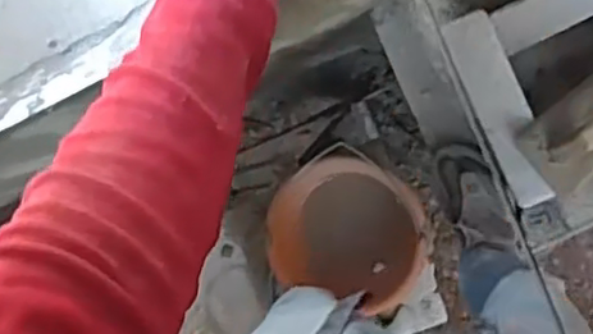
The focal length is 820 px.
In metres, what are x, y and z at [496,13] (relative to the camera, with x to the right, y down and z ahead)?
(0.305, -0.234, 1.230)

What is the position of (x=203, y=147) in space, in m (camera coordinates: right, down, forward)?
(-0.042, -0.009, 0.375)

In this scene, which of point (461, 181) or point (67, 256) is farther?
point (461, 181)

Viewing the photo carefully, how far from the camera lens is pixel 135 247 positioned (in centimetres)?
33.8

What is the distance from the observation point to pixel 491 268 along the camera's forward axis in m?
1.199

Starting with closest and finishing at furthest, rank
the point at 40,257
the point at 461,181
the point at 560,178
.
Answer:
the point at 40,257 → the point at 560,178 → the point at 461,181

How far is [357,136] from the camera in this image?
1955 mm

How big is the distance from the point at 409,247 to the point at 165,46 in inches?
35.81

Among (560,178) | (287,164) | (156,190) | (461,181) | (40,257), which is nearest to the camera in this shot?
(40,257)

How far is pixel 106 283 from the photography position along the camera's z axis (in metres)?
0.327

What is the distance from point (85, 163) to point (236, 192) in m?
1.113

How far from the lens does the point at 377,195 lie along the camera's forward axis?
125.7cm

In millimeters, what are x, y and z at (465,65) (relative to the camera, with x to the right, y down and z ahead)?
(246, -147, 1175)

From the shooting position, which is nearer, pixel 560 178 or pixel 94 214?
pixel 94 214

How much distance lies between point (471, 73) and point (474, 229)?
266mm

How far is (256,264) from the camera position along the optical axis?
1469mm

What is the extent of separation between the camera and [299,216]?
1.300 meters

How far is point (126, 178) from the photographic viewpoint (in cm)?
34.7

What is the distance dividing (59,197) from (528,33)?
3.331 ft

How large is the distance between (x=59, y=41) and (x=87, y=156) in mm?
337

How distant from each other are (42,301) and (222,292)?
4.086 ft

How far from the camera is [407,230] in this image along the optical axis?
1238 millimetres
